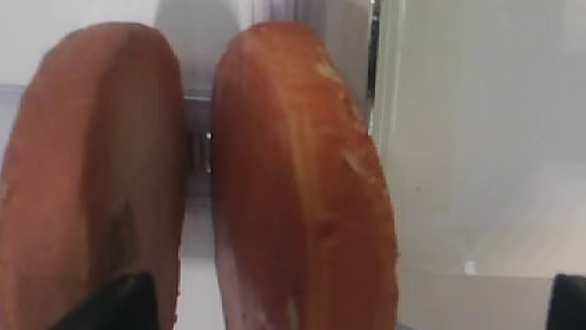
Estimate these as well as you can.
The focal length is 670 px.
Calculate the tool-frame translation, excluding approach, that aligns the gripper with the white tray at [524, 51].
5.5 cm to the right; 2.0 cm up
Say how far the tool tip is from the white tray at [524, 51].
Approximately 11.9 cm
